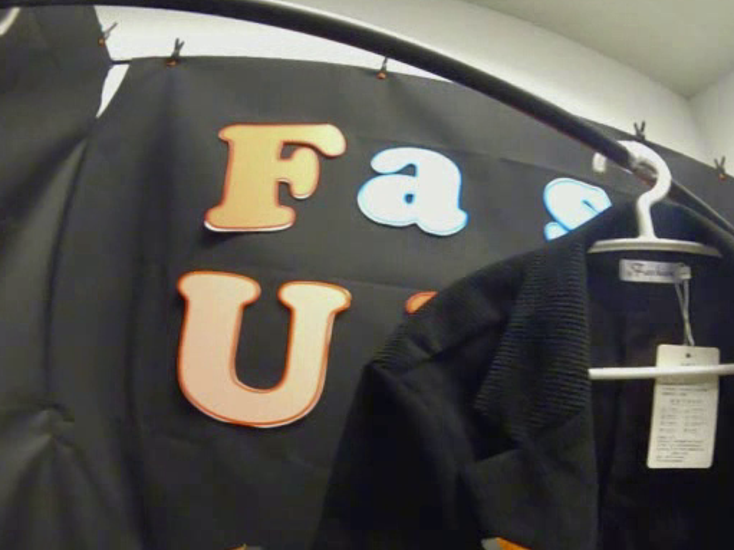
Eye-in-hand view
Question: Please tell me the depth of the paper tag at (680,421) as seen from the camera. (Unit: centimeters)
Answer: 22.3 centimeters

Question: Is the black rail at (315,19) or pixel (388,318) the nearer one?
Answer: the black rail at (315,19)

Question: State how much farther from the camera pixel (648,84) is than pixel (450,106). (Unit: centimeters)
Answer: 79.9 centimeters

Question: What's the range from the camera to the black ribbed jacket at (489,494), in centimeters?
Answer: 21.4 centimeters

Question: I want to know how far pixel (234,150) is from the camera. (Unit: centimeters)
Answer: 94.6 centimeters

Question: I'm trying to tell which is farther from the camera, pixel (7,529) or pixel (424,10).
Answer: pixel (424,10)

